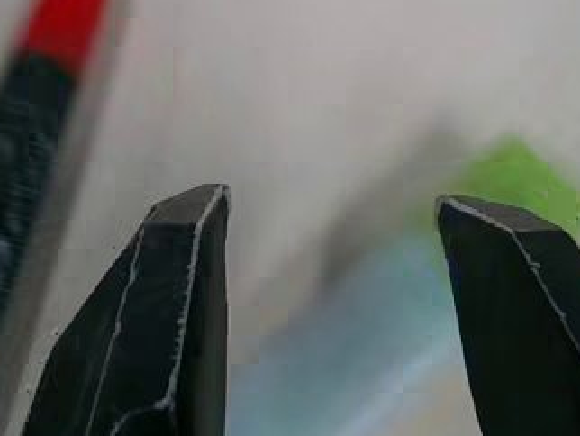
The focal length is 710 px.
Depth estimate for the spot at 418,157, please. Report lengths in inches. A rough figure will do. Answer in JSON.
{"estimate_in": 7}
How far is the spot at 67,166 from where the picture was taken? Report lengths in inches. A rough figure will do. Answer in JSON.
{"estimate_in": 6}
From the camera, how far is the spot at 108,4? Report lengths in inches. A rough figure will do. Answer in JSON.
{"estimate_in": 7}
